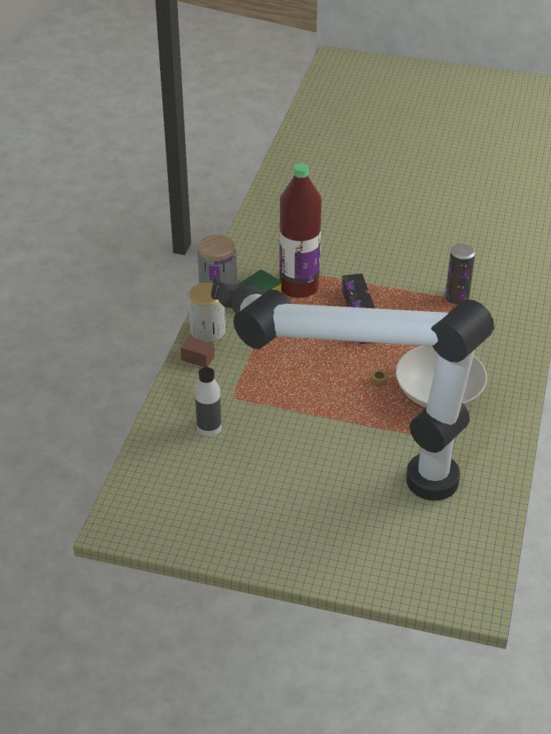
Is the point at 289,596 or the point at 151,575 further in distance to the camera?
the point at 151,575

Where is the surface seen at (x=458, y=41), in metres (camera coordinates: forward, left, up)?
(3.436, -0.509, 0.904)

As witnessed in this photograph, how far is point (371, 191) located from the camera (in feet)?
9.901

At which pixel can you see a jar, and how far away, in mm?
(217, 260), 2625 mm

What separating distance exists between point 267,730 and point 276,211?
3.958 feet

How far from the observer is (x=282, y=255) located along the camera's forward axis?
2.664m

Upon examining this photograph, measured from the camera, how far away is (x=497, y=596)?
212.3 centimetres

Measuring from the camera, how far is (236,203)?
14.161ft

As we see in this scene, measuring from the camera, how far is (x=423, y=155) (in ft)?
10.284

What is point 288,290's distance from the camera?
2712mm

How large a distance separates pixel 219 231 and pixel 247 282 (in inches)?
60.39

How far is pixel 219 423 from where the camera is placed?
240.0 centimetres

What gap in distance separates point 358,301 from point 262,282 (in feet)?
0.707

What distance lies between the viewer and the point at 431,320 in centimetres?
203.6

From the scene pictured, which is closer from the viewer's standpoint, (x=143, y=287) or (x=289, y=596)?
(x=289, y=596)

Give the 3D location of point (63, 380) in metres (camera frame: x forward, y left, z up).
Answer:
(3.656, 0.627, -0.039)

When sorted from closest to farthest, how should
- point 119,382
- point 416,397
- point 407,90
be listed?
point 416,397, point 407,90, point 119,382

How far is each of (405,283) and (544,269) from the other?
321 mm
